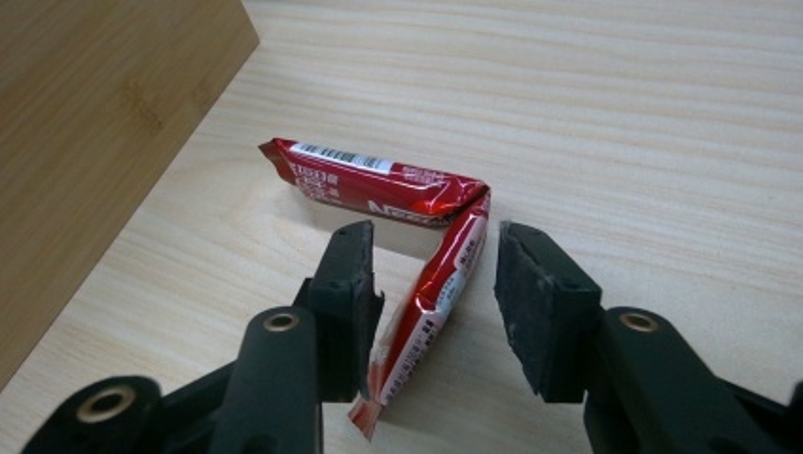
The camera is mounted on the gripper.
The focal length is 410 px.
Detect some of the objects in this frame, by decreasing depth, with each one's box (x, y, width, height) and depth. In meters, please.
- brown wooden board: [0, 0, 258, 386], 0.138 m
- red snack bar: [259, 138, 228, 89], 0.123 m

